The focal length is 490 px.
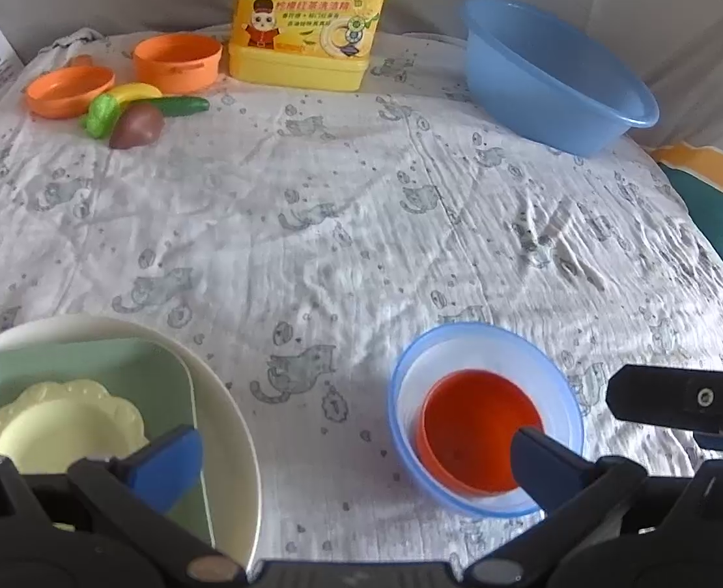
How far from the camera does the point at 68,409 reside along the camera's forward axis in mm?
202

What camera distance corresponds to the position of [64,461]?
0.615 ft

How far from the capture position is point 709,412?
0.115m

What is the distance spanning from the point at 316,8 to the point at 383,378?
0.361 metres

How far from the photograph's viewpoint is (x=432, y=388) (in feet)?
0.737

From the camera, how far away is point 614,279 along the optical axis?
0.386 m

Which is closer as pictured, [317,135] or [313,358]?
[313,358]

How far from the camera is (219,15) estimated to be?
0.536 meters

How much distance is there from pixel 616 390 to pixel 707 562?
0.103 metres

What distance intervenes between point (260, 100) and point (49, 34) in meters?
0.382

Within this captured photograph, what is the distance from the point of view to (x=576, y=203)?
45.2cm

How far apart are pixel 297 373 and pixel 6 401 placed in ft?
0.536

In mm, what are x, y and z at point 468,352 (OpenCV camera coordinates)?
(55, 30, 244)

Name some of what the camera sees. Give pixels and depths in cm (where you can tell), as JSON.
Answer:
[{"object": "pale yellow scalloped plate", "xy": [50, 422], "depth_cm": 19.6}, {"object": "clear blue bowl", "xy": [402, 390]}, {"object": "mint-green square plate", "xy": [141, 370], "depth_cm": 22.4}, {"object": "round white plate", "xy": [232, 416], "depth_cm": 21.2}, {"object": "printed cloth", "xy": [350, 220], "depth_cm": 35.4}, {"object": "toy vegetables", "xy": [135, 116], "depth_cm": 35.3}]

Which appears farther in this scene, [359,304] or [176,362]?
[359,304]

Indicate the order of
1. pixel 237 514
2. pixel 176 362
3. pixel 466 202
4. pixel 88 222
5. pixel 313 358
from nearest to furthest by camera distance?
pixel 237 514, pixel 176 362, pixel 313 358, pixel 88 222, pixel 466 202

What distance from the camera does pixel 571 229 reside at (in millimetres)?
417

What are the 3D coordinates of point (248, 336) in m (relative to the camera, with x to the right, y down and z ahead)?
(-0.064, 0.024, 0.268)
